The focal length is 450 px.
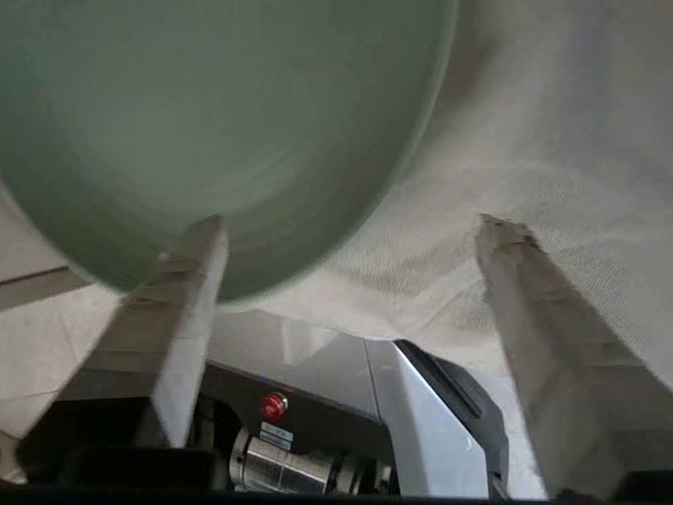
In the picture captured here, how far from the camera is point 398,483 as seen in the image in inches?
18.47

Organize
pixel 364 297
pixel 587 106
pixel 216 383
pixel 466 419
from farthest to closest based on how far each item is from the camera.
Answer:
pixel 216 383
pixel 466 419
pixel 364 297
pixel 587 106

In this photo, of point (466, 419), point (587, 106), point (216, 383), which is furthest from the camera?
point (216, 383)

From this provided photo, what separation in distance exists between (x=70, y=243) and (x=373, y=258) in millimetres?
125

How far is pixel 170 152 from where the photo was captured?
0.179 meters

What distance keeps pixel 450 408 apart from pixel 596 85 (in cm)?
37.2

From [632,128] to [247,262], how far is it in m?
0.122

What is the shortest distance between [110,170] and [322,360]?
318mm

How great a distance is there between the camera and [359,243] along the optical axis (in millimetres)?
152

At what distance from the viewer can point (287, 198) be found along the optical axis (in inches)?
6.33

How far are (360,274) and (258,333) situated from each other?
1.167 feet

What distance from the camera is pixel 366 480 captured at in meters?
0.547

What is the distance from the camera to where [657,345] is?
0.428 ft

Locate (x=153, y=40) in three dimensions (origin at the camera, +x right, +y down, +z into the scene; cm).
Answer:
(-6.9, -8.0, 16.7)

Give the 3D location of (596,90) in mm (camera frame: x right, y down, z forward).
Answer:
(63, -39, 111)

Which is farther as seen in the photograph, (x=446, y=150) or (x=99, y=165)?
(x=99, y=165)

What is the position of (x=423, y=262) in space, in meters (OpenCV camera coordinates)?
(0.028, 0.003, 0.149)

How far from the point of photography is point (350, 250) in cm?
15.5

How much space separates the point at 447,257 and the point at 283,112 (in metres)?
0.073

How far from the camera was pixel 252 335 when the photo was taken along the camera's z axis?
0.495 metres

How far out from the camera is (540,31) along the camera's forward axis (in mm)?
113

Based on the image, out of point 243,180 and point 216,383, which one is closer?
point 243,180

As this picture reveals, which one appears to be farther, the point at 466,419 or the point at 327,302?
the point at 466,419
